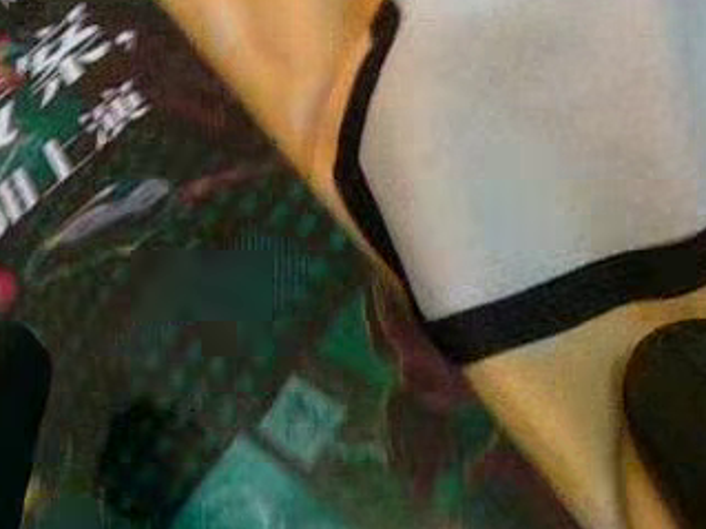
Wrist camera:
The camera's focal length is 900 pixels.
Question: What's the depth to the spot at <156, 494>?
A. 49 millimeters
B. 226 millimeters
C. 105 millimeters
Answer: C

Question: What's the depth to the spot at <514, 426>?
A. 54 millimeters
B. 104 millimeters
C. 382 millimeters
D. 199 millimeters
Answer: B

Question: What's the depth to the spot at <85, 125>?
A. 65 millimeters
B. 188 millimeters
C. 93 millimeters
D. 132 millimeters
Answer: D

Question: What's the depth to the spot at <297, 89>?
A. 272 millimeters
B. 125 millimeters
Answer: B

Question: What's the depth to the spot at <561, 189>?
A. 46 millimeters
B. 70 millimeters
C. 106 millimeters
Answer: C

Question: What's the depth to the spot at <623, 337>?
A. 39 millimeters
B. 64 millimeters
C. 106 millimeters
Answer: C

